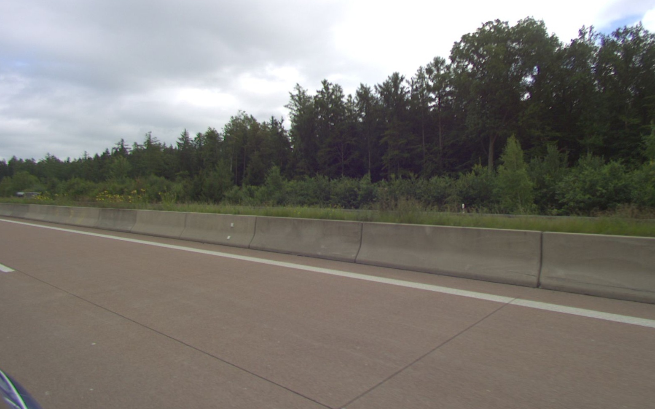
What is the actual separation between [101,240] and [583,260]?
44.0 ft

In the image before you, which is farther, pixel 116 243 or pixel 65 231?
pixel 65 231

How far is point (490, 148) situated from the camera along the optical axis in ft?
202

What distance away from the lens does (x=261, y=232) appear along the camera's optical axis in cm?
1080

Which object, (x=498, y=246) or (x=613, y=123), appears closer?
(x=498, y=246)

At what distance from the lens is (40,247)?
1204 cm

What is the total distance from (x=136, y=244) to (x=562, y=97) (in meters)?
60.1

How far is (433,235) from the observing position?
7519mm

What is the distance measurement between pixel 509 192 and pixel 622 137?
26708 millimetres

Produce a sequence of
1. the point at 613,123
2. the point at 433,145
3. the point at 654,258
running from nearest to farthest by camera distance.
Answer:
the point at 654,258 → the point at 613,123 → the point at 433,145

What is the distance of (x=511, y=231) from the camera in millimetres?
6596

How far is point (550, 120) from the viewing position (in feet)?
185

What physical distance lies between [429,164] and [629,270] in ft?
219

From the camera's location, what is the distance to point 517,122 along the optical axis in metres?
61.6

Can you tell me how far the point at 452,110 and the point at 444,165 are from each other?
971 cm

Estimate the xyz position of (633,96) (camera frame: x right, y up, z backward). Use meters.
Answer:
(41.55, 14.24, -54.25)

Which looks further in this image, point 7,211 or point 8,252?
point 7,211

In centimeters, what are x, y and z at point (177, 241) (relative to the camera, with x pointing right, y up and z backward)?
(-455, -108, -1314)

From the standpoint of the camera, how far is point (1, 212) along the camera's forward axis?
97.3 feet

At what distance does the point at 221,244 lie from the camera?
1165 cm

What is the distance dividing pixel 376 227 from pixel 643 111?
6653 cm

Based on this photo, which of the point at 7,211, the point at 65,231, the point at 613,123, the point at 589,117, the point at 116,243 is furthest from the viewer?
the point at 613,123

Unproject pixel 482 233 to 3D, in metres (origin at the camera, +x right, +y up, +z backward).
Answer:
(2.58, -0.47, -6.87)
